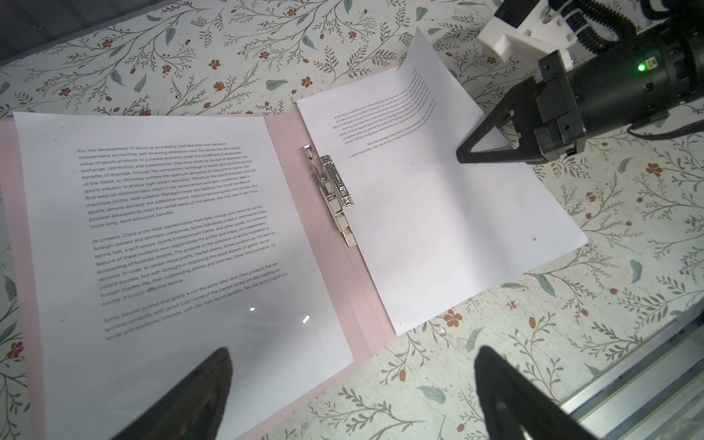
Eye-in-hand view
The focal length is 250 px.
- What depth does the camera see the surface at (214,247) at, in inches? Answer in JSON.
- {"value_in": 9.6}
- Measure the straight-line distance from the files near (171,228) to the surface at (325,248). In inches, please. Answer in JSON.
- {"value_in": 5.9}
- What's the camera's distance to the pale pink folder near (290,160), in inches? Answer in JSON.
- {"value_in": 12.4}
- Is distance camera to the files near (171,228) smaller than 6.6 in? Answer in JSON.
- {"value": false}
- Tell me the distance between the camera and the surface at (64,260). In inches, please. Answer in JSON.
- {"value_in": 7.7}
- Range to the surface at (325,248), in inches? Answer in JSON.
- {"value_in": 11.2}
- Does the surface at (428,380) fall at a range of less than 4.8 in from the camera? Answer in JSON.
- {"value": false}
